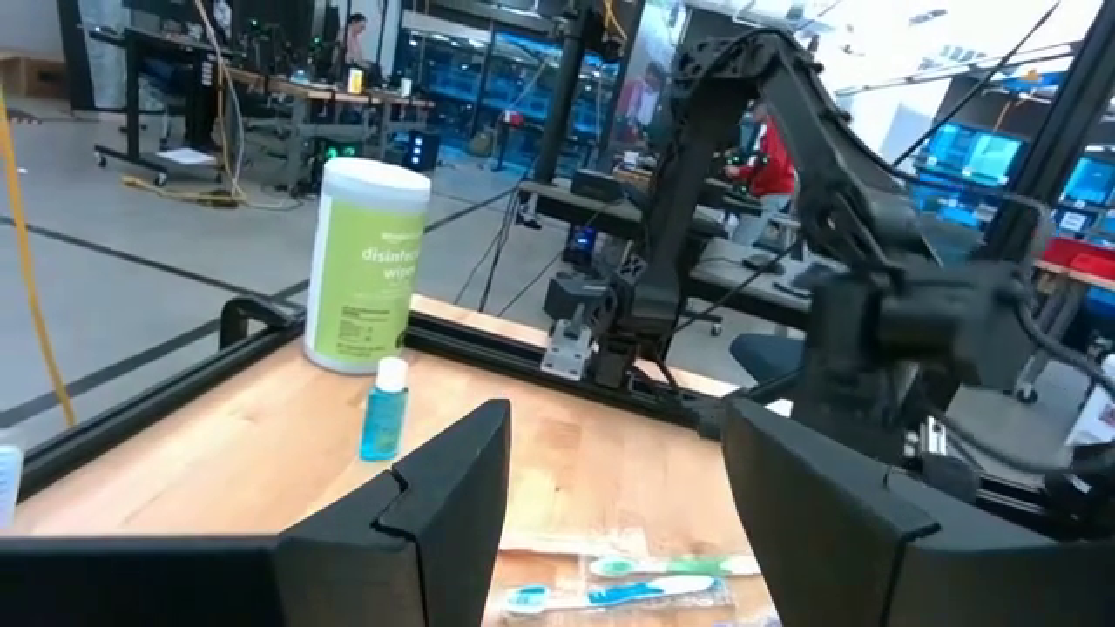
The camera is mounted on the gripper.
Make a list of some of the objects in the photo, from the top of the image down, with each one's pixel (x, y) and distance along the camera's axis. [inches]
- black desk: [138, 44], 143.7 in
- green disinfecting wipes container: [371, 215], 21.2 in
- small blue bottle: [385, 408], 18.4 in
- green toothbrush: [718, 565], 18.3 in
- blue toothbrush: [528, 600], 15.2 in

